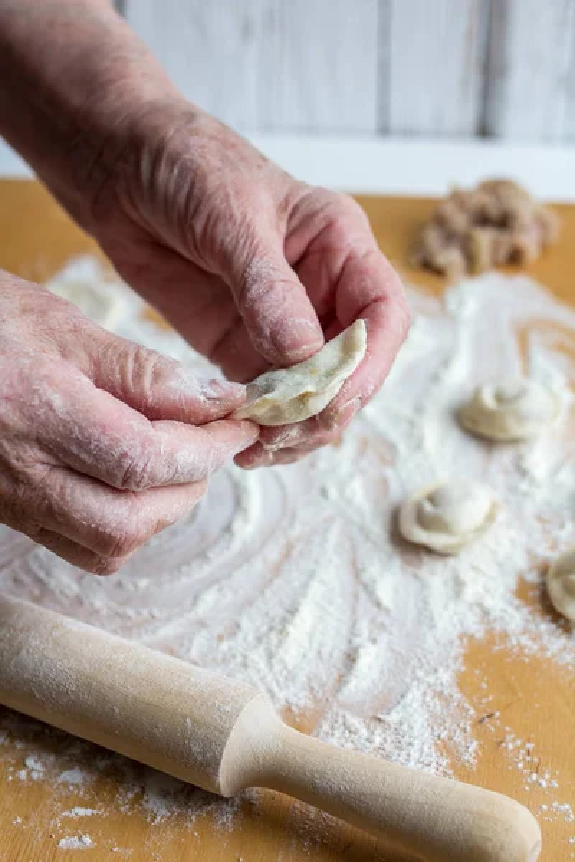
Report the longest visible dimension of the raw ground meat. [inches] Leave out the unit. Answer: 3.5
Now find how far the raw ground meat at column 485, row 230 is from the dumpling dough at column 305, row 382. [inches] Leave out the unit. Answer: 13.3
Need depth of the raw ground meat from the camera. [inches] Leave out the unit. Answer: 33.1
how long is the thing, the dumpling dough at column 305, row 382
[inches] Leave out the unit. Answer: 2.3
How far into the scene is the dumpling dough at column 305, row 382, counting from the camera (inches)? Leave out the unit. Answer: 21.2
